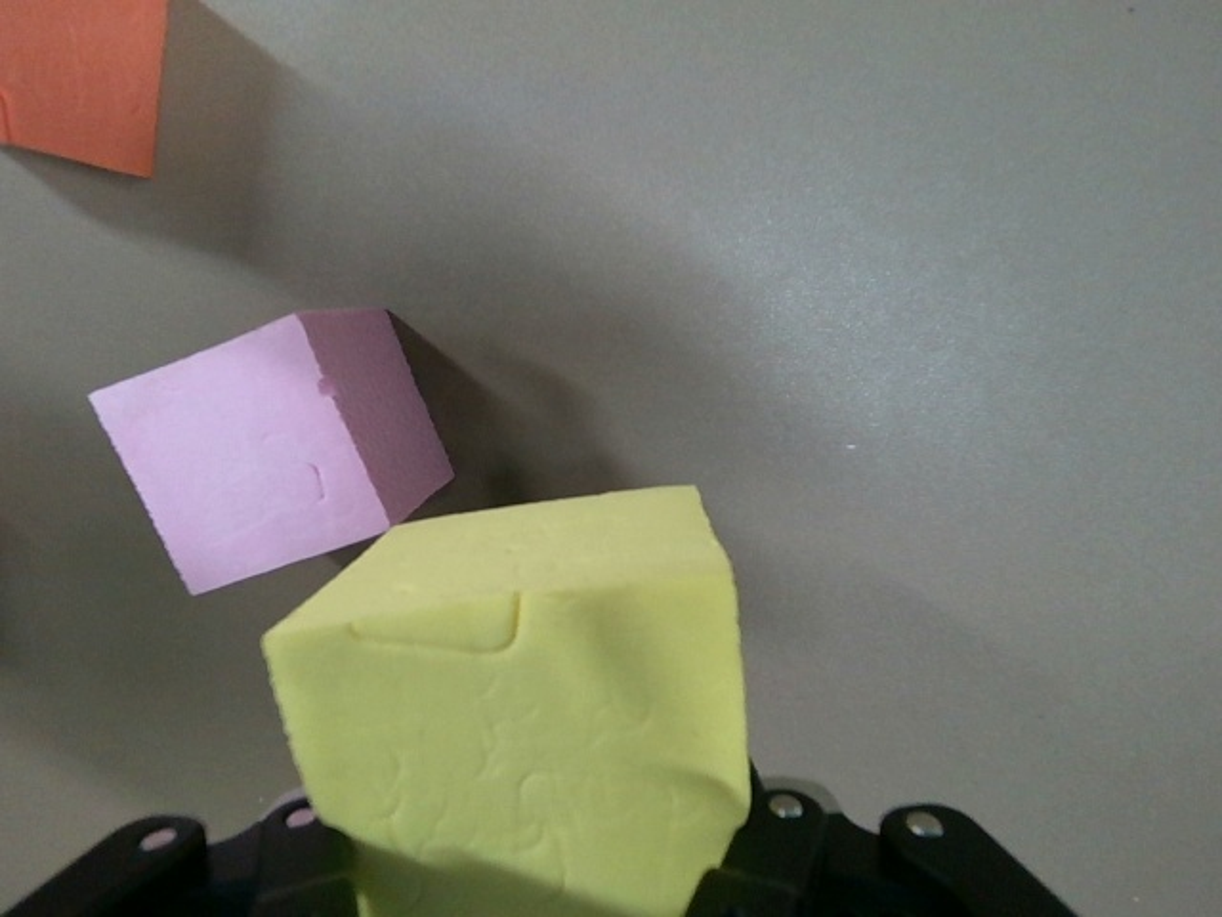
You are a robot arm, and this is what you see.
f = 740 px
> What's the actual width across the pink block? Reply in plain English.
That'd be about 3.2 inches.
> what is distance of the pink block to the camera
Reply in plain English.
It's roughly 7.4 inches from the lens.
